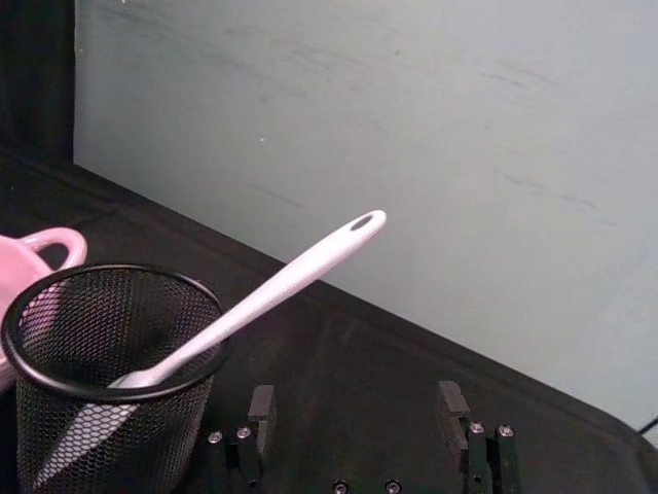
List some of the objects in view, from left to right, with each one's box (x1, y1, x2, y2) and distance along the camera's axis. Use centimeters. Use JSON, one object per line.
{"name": "black mesh cup", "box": [2, 266, 228, 493], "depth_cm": 19.4}
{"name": "white spatula", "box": [34, 211, 387, 488], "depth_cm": 14.1}

